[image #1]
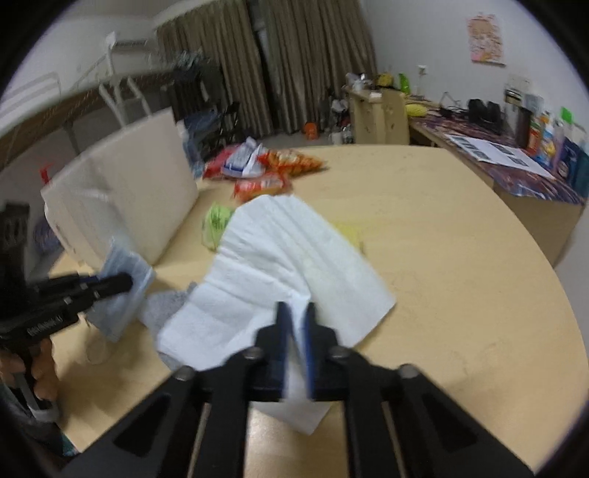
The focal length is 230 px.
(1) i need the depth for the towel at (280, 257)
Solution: 124 mm.
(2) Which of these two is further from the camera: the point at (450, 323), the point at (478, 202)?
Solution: The point at (478, 202).
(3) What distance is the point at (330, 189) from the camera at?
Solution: 294 mm.
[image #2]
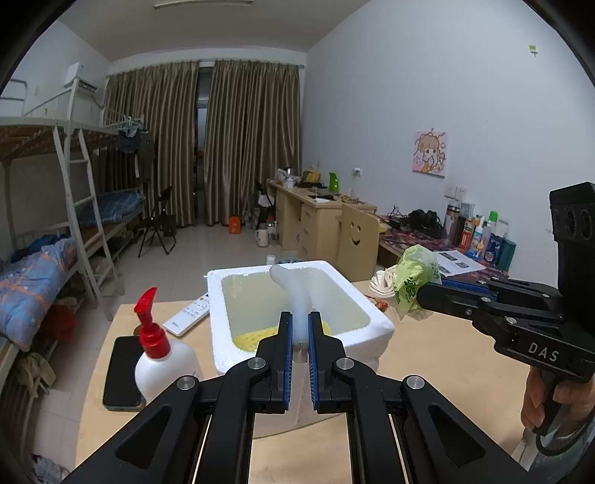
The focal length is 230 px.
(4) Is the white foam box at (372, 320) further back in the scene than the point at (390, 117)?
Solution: No.
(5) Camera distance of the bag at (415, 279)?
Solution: 130 mm.
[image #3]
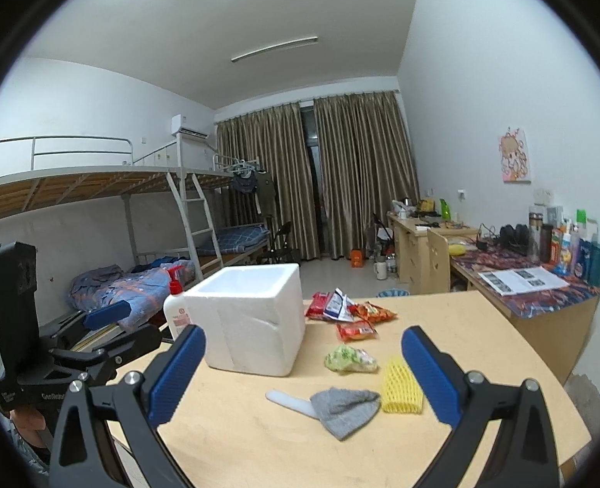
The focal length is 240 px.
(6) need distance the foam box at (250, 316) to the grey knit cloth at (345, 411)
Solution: 197 mm.
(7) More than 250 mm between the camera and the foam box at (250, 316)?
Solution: Yes.
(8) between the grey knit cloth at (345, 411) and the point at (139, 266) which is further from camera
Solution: The point at (139, 266).
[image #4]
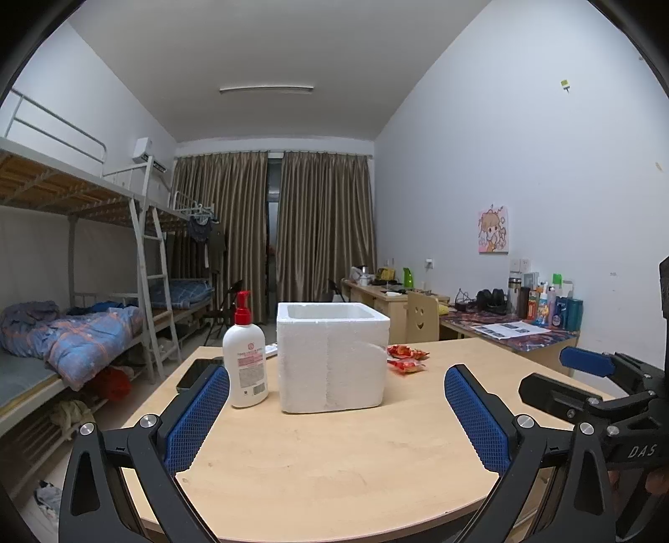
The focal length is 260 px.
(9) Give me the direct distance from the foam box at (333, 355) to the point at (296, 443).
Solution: 142 mm.
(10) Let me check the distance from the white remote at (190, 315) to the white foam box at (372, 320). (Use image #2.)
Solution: 346 mm.
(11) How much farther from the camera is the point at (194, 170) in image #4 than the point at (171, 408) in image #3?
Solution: 3264 mm.
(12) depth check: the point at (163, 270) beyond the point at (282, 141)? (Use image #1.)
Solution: No.
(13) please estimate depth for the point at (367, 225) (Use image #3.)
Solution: 3561 mm.
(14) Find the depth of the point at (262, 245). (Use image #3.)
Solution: 3643 mm.
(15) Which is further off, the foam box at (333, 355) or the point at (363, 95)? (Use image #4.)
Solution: The point at (363, 95).
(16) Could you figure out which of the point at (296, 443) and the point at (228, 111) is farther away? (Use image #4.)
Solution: The point at (228, 111).
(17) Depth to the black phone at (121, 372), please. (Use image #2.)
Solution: 251 mm.
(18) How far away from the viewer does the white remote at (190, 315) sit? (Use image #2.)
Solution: 405 mm.
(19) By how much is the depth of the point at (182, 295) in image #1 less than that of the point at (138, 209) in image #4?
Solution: 1357 mm.
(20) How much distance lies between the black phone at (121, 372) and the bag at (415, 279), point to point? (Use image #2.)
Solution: 415 mm.
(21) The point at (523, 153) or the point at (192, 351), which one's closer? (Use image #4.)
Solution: The point at (523, 153).
